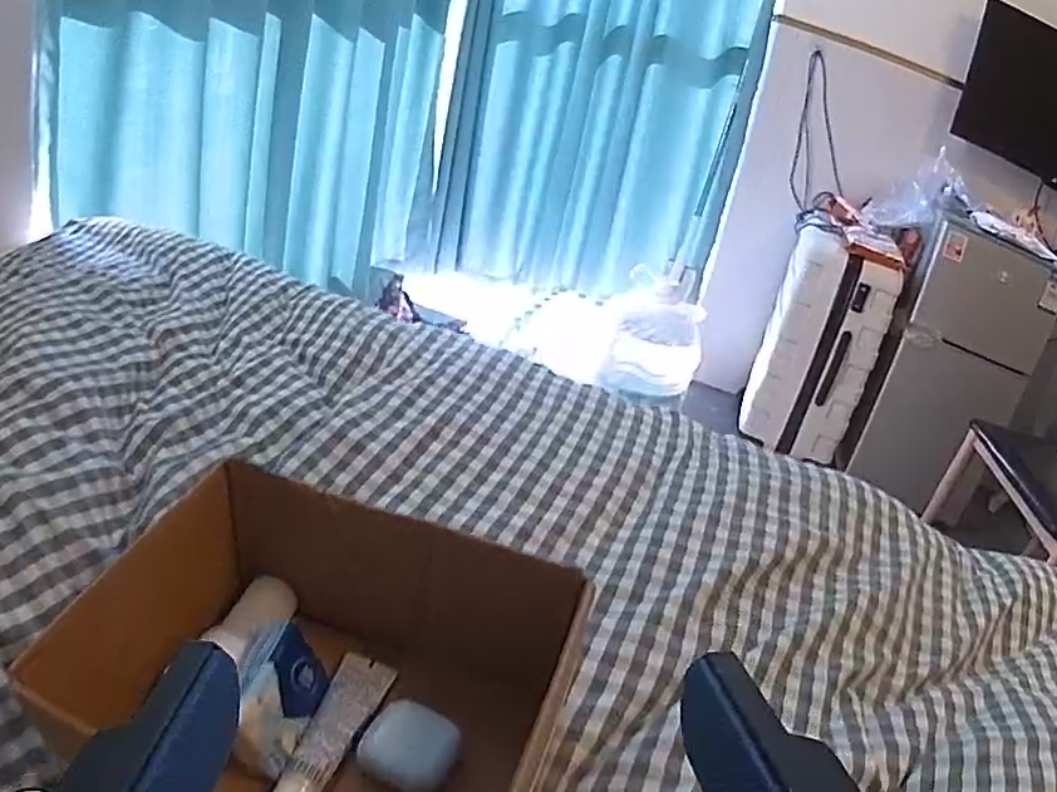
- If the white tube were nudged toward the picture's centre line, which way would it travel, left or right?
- right
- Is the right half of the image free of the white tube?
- yes
